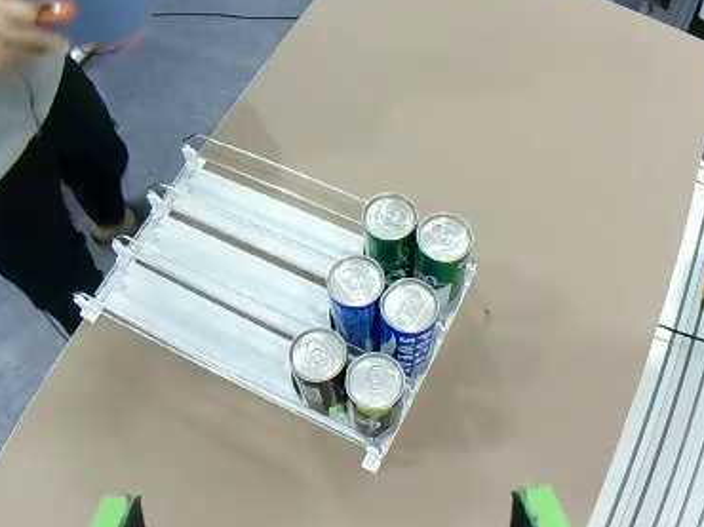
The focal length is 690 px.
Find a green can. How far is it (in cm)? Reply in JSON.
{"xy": [389, 217], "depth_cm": 63.0}
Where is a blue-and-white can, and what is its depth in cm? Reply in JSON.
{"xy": [410, 303], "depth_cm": 59.3}
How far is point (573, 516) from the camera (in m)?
0.636
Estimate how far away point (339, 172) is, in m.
0.822
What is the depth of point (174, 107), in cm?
205.6
